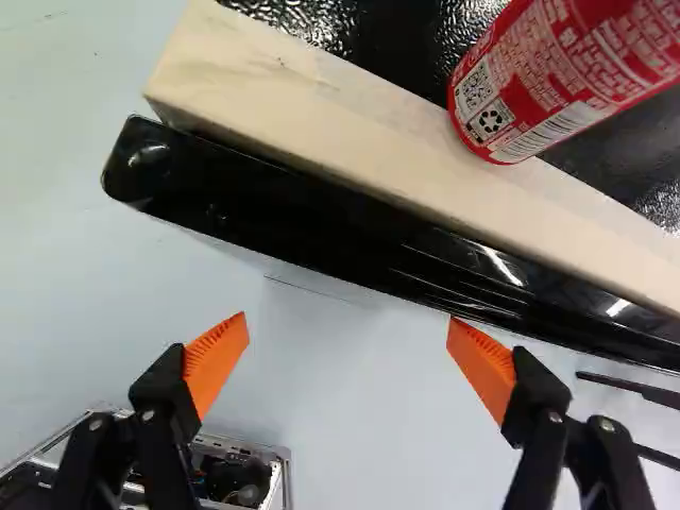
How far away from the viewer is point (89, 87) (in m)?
0.773

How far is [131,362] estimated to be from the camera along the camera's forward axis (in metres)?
0.739

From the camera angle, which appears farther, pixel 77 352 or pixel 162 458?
pixel 77 352

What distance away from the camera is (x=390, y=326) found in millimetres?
966

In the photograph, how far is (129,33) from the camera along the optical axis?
815 mm

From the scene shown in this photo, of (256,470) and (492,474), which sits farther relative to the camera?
(492,474)

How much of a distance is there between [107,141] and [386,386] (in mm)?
1232

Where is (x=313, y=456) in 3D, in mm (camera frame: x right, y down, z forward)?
(-122, 645, 850)

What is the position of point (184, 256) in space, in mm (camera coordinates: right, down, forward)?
(-529, -28, 807)

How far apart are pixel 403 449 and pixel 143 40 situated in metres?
1.701

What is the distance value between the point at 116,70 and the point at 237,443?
123.6 cm

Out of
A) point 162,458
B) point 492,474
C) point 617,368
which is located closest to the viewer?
point 162,458

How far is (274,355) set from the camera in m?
0.850

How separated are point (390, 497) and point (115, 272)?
1192mm

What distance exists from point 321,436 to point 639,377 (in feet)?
5.641

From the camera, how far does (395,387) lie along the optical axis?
37.34 inches

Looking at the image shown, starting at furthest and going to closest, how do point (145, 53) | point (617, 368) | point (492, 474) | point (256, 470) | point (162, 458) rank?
point (617, 368) → point (492, 474) → point (145, 53) → point (256, 470) → point (162, 458)

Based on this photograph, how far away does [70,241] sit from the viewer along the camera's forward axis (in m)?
0.730

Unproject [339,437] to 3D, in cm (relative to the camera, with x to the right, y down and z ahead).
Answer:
(-3.7, 59.8, 87.8)

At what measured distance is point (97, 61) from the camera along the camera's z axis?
0.784 meters

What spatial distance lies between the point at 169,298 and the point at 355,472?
85.7 cm

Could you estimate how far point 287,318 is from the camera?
2.862ft

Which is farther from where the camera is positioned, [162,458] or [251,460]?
[251,460]
